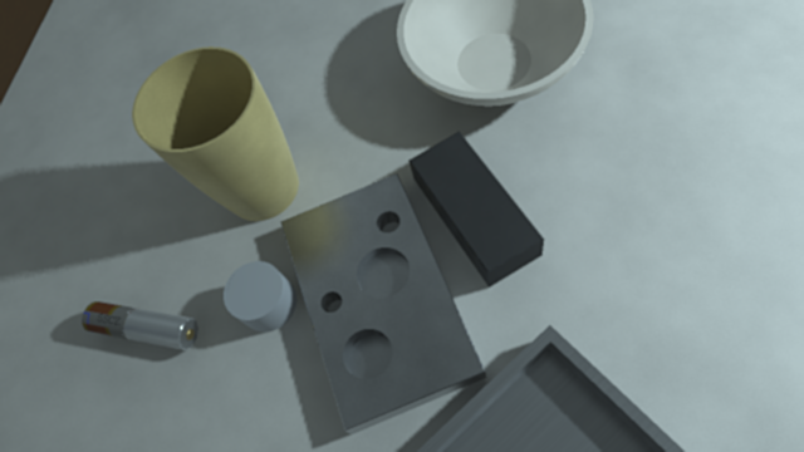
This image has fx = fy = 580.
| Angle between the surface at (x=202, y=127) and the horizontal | 84° |
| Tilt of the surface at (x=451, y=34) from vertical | 51° |
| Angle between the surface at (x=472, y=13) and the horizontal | 41° |
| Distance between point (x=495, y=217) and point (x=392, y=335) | 8.3 centimeters |
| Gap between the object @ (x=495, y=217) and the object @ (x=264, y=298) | 9.5 centimeters |
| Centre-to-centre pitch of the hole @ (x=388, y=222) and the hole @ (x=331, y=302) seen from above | 5.6 centimeters |
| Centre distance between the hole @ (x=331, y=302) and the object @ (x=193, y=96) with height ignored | 10.1 centimeters |
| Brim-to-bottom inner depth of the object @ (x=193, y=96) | 8.9 centimeters |
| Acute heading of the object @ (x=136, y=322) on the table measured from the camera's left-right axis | 12° |
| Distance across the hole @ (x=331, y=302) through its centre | 1.2 centimeters |
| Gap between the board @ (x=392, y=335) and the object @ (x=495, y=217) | 0.8 centimeters |
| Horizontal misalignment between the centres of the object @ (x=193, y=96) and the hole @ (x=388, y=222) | 9.4 centimeters |
